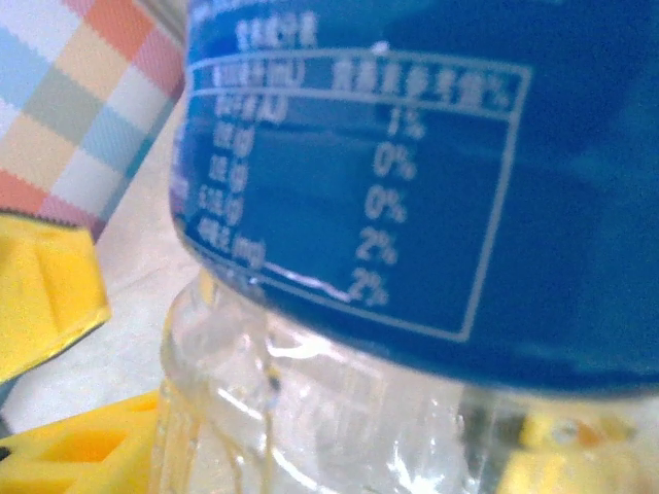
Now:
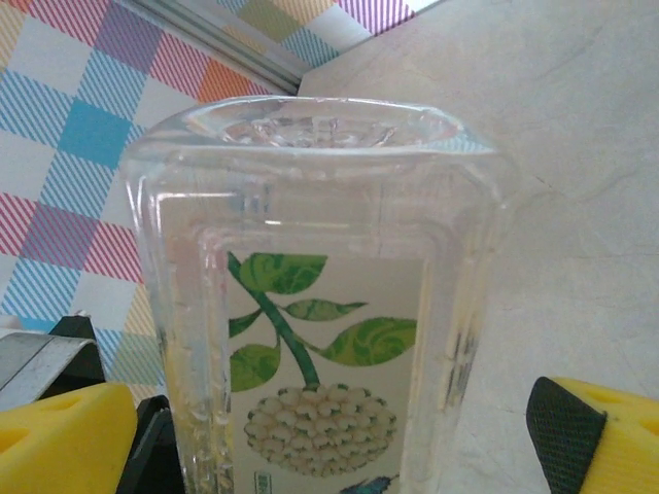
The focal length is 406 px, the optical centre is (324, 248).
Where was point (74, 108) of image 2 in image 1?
out of view
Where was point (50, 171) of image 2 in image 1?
out of view
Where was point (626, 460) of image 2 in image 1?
moved
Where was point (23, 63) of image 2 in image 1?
out of view
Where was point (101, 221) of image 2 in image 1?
out of view
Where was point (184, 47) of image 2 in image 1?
out of view
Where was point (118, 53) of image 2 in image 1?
out of view
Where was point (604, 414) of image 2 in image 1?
on the gripper
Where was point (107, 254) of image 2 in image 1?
out of view
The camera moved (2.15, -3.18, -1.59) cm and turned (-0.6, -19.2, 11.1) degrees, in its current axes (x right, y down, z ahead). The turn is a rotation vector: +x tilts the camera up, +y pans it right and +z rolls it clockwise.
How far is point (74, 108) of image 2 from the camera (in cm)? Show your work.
In image 1: out of view, so can't triangulate
Estimated depth ≈ 63.2 cm
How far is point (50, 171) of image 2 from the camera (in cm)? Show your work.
In image 1: out of view, so can't triangulate
Estimated depth ≈ 61.9 cm
